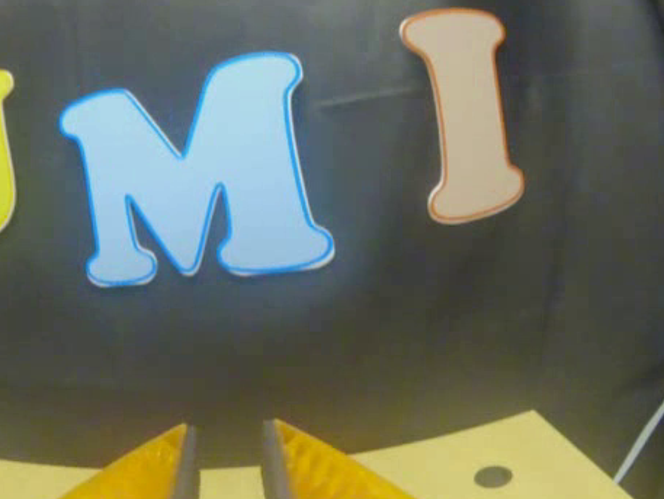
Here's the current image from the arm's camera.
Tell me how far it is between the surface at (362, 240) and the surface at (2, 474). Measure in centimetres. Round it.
77
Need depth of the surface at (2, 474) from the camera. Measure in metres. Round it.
0.61
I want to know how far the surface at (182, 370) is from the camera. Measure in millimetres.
622
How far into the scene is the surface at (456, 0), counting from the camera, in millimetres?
567
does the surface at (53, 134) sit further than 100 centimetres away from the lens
no
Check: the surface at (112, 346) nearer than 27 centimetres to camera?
no
